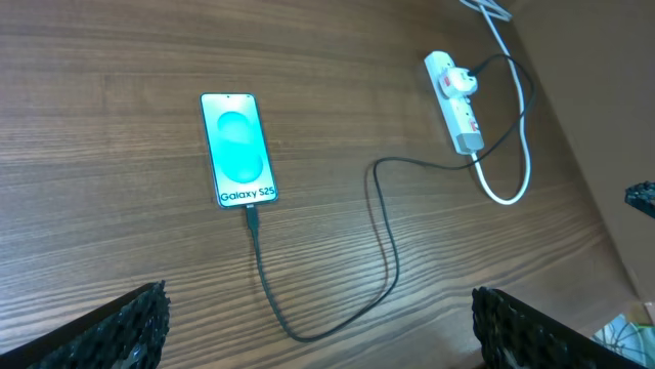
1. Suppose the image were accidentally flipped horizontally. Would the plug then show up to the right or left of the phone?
left
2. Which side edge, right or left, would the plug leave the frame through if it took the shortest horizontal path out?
right
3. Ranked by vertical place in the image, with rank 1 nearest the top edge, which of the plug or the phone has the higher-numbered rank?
the phone
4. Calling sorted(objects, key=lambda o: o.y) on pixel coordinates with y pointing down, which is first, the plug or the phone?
the plug
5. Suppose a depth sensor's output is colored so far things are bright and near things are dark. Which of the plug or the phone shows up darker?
the phone
